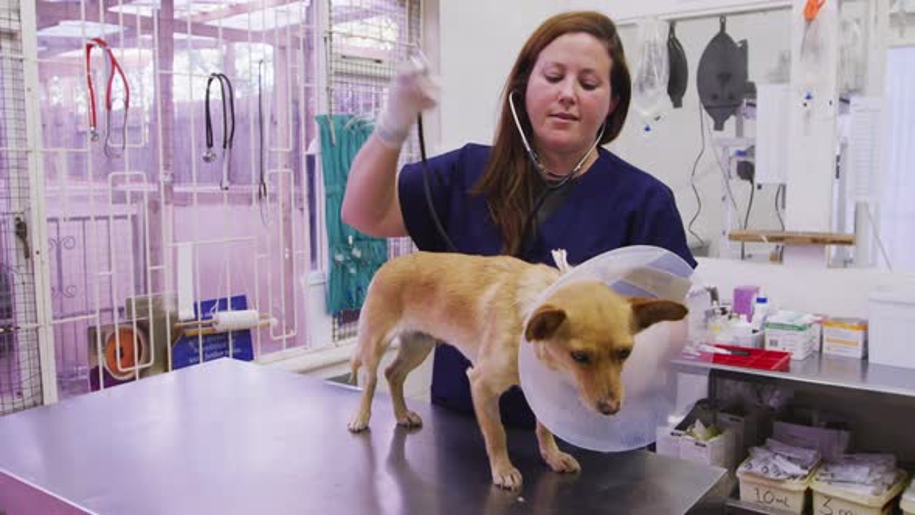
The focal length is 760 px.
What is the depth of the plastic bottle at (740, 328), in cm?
237.1
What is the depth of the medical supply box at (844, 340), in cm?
232.0
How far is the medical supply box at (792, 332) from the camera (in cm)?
230.1
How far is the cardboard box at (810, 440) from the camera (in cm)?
237.1
